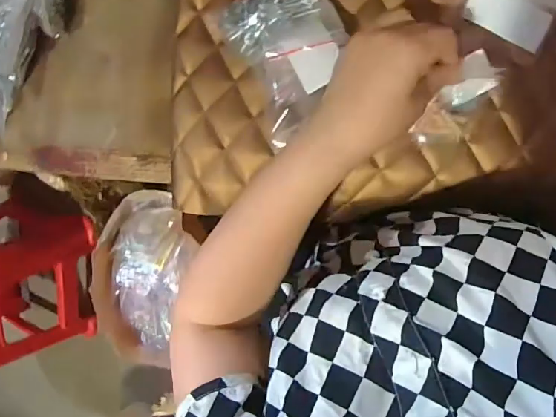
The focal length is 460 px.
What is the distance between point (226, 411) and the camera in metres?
0.301

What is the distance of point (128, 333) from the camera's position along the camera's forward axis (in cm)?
83.8

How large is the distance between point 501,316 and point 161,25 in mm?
418

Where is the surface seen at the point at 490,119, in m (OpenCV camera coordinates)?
(0.187, -0.078, 0.369)

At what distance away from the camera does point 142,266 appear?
765 mm

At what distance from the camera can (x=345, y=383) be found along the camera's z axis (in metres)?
0.284

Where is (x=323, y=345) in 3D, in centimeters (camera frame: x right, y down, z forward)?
(2.8, 9.7, 31.5)

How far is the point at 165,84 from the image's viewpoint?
45.4 cm

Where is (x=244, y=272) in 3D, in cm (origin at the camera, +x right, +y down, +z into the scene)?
(-2.7, 4.9, 35.3)

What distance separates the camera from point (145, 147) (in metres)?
0.474

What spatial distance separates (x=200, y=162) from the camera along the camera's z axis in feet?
1.490

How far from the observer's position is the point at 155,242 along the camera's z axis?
0.756 meters

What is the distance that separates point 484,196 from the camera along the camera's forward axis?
0.400 metres
